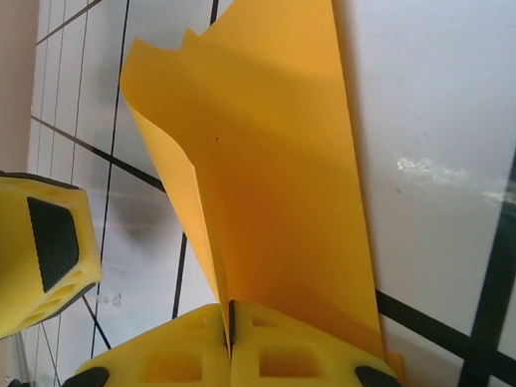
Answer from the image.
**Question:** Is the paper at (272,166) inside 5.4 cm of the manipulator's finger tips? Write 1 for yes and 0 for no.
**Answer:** 1

